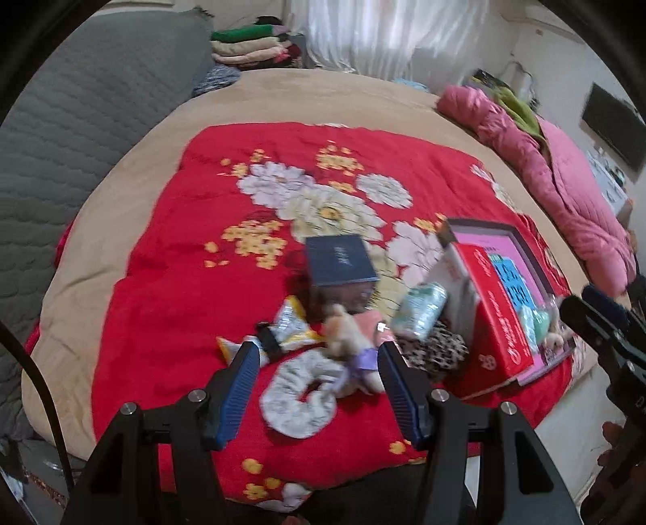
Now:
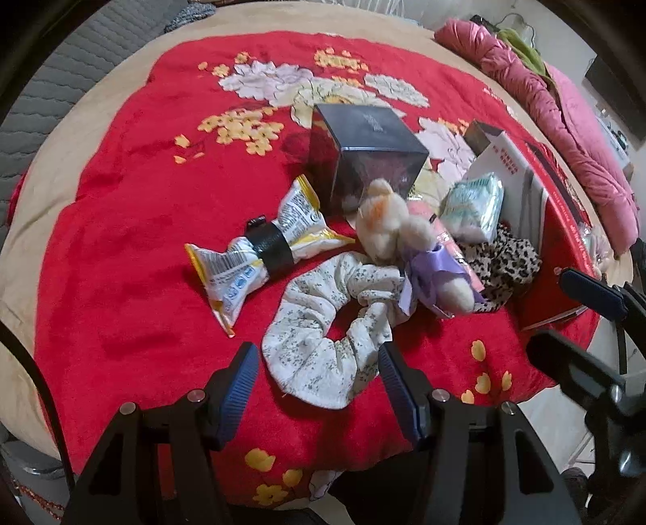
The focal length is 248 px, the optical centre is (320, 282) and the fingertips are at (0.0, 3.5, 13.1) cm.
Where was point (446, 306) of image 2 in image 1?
[369, 389]
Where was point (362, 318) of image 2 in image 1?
[317, 391]
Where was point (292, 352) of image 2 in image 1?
[276, 406]
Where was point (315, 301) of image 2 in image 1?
[293, 378]
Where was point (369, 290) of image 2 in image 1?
[324, 375]
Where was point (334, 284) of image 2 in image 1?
[305, 369]
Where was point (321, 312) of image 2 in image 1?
[296, 384]
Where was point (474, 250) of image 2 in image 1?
[411, 345]
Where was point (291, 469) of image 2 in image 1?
[272, 477]
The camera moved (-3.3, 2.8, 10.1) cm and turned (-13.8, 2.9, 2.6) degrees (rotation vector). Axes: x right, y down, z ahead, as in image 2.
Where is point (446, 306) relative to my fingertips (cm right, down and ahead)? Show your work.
Same point in image 1: (369, 389)
Lens distortion: small
Without the rotation = (369, 389) rotated by (13.8, -2.9, -2.6) degrees = (356, 321)
Disparity in x = 356 - 446 = -90 px
Pixels from centre = 356 - 320 = 36 px
Depth = (focal length × move right - pixels from centre × move ahead) / disparity = (248 × (-3.3) - 36 × 10.1) / (-90) = (-818.4 - 363.6) / (-90) = -1182 / (-90) = 13.1 cm
Right of the camera ≈ 7.3 cm
Down from the camera ≈ 1.4 cm
Offset = (right, down, depth) - fingertips = (7.3, 1.4, 13.1) - (0.0, 3.5, 13.1) = (7.3, -2.1, 0.0) cm
Between the fingers? no
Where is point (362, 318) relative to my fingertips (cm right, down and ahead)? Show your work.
Same point in image 1: (317, 391)
Lens distortion: small
Without the rotation = (317, 391) rotated by (13.8, -2.9, -2.6) degrees = (308, 326)
Disparity in x = 308 - 362 = -54 px
Pixels from centre = 308 - 320 = -12 px
Depth = (focal length × move right - pixels from centre × move ahead) / disparity = (248 × (-3.3) - (-12) × 10.1) / (-54) = (-818.4 - (-121.2)) / (-54) = -697.2 / (-54) = 12.9 cm
Right of the camera = (x - centre x) × depth / focal length = (362 - 320) × 12.9 / 248 = 2.2 cm
Down from the camera = (y - centre y) × depth / focal length = (318 - 282) × 12.9 / 248 = 1.9 cm
Offset = (right, down, depth) - fingertips = (2.2, 1.9, 12.9) - (0.0, 3.5, 13.1) = (2.2, -1.6, -0.2) cm
Between the fingers? maybe
